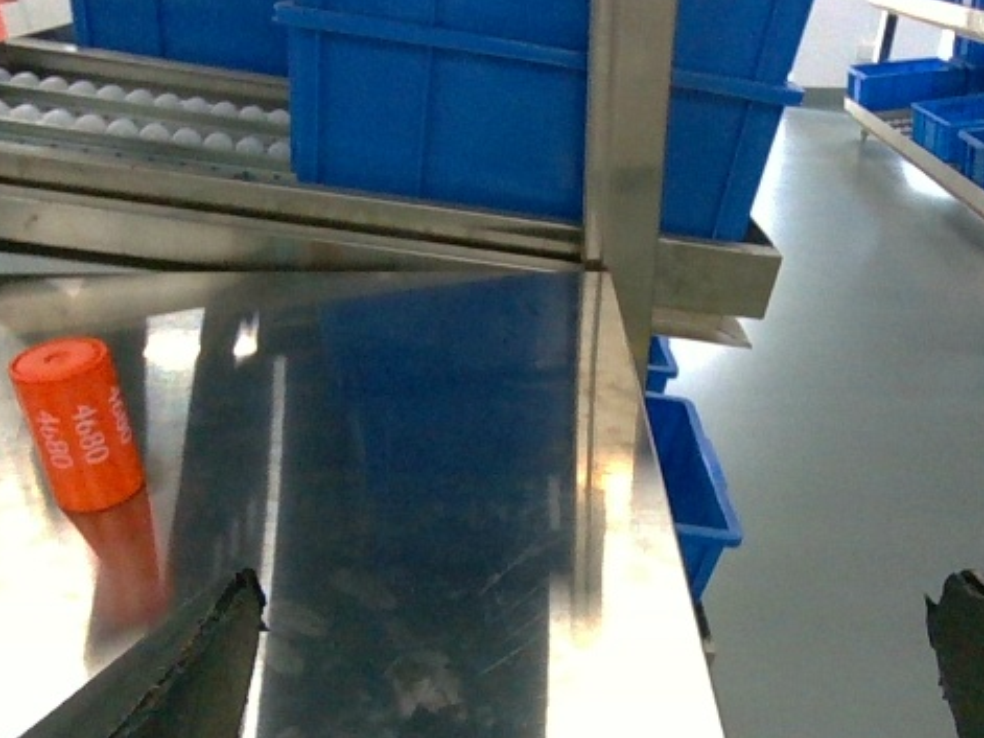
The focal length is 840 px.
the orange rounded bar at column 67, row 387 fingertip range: 38.9 cm
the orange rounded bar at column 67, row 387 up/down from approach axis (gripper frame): down by 12.9 cm
